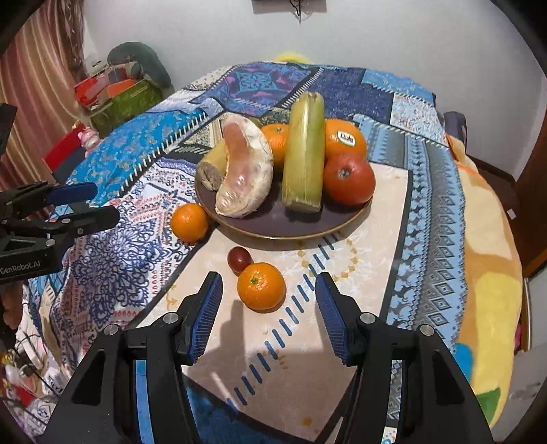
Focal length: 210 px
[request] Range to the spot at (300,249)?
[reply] 17.5 cm
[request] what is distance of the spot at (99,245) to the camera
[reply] 19.6 cm
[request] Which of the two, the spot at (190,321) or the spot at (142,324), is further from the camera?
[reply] The spot at (142,324)
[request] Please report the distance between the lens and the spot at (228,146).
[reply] 19.6 cm
